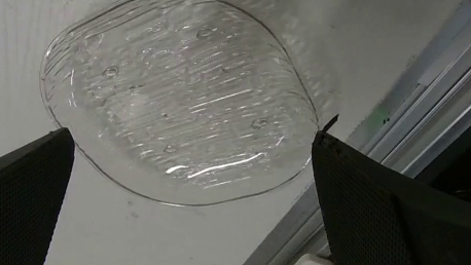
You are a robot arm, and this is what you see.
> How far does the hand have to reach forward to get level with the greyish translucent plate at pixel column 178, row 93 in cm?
About 6.2 centimeters
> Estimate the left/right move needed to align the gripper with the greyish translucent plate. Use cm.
1.1 centimeters left
